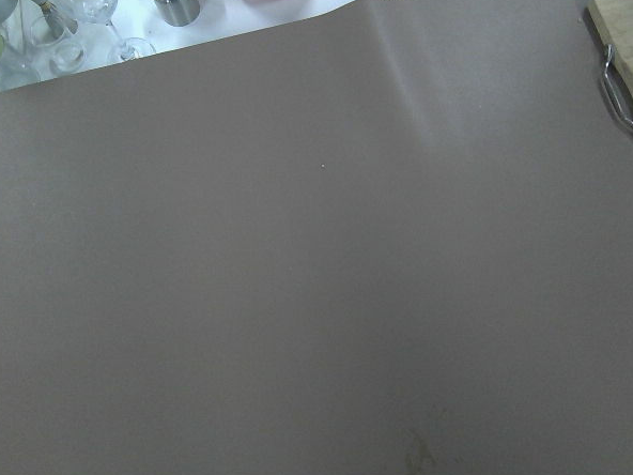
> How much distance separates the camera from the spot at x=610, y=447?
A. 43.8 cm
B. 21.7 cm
A. 43.8 cm
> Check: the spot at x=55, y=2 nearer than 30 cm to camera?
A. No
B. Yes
A. No
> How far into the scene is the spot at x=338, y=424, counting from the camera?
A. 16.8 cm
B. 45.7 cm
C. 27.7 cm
B. 45.7 cm
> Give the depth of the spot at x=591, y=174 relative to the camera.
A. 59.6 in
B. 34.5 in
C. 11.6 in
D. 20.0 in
D. 20.0 in
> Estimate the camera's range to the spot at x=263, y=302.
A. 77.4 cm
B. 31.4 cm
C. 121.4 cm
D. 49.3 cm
D. 49.3 cm
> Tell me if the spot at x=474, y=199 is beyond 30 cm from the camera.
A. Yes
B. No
A. Yes
